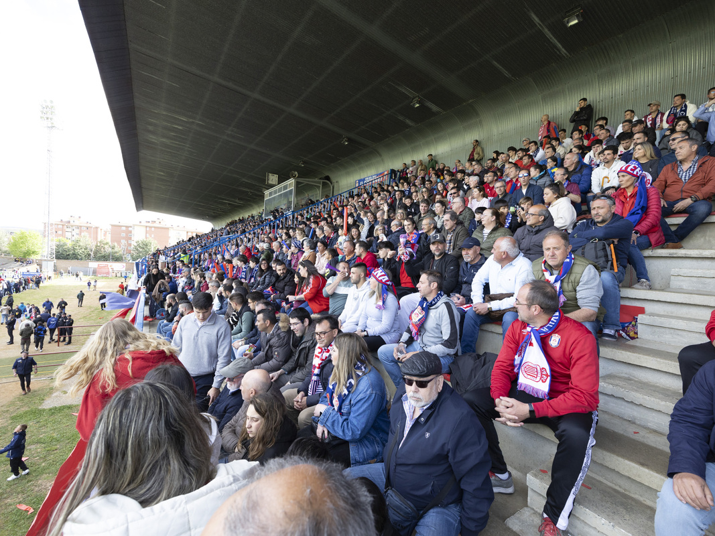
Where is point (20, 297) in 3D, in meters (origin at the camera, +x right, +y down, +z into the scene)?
(-31.04, 2.75, 32.24)

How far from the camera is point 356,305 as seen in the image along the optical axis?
4883mm

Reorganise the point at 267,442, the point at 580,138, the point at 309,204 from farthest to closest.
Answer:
the point at 309,204 → the point at 580,138 → the point at 267,442

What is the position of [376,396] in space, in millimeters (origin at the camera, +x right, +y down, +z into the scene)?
(150, 997, 2691)

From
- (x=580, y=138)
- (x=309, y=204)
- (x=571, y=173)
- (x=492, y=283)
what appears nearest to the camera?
(x=492, y=283)

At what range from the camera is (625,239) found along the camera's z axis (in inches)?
141

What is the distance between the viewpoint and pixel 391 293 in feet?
14.9

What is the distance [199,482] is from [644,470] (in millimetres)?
2400

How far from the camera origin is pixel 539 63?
9.52m

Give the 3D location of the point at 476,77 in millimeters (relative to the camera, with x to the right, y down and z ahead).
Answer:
(3522, -5661, 10336)

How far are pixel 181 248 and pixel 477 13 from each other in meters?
30.3

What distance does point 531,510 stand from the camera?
2239 mm

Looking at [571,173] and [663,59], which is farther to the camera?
[663,59]

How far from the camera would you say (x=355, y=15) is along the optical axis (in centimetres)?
799

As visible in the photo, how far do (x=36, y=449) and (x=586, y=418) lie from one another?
9.11 m

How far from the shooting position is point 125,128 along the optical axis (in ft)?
53.8

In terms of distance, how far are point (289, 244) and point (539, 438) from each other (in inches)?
387

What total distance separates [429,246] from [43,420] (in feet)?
31.4

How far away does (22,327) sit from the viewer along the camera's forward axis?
45.4 ft

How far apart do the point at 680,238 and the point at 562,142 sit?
5.30 meters

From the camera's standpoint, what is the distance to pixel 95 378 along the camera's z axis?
224 cm

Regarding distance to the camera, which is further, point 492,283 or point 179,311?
point 179,311
